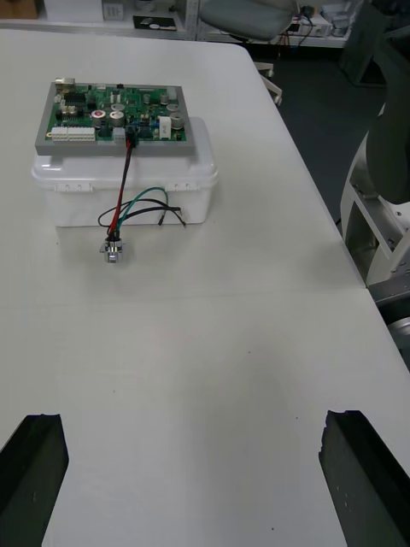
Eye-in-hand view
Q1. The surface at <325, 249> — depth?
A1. 56.1 cm

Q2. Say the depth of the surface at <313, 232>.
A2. 58.3 cm

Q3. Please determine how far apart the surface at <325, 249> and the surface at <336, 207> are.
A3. 122.4 cm

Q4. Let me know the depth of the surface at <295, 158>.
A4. 71.4 cm

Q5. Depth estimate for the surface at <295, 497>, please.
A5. 34.3 cm

